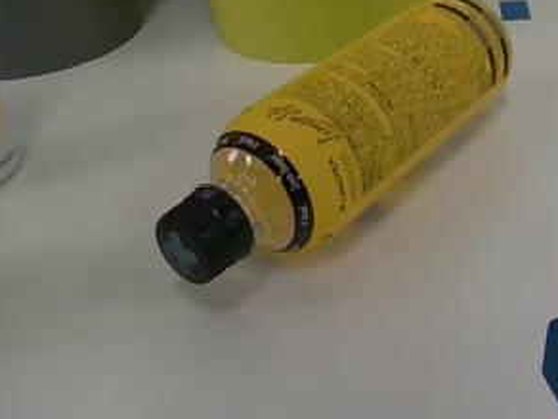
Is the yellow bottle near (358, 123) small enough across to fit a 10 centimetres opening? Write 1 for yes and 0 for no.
1
